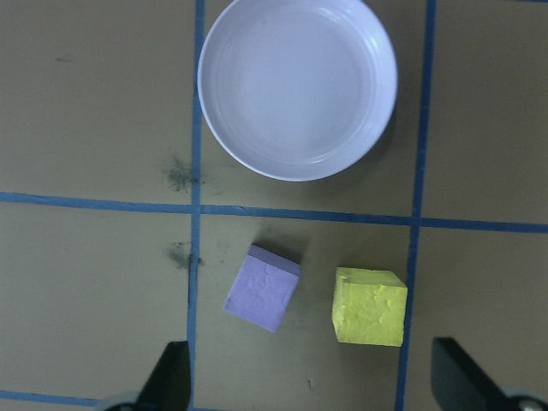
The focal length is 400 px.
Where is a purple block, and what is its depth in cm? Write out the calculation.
Location: (267, 278)
Edges: (248, 321), (277, 256)
Span in pixels = sqrt((277 - 248)^2 + (321 - 256)^2) = 71 px
Real span ≈ 6.8 cm
Distance = focal length * real span / span in pixels = 400 * 6.8 / 71 = 38.3 cm
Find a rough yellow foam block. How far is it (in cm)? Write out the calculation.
Location: (370, 299)
Edges: (366, 343), (372, 270)
Span in pixels = sqrt((372 - 366)^2 + (343 - 270)^2) = 73 px
Real span ≈ 7.1 cm
Distance = focal length * real span / span in pixels = 400 * 7.1 / 73 = 38.9 cm
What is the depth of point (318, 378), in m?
0.436
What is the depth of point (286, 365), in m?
0.435
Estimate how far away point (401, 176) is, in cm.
40.2
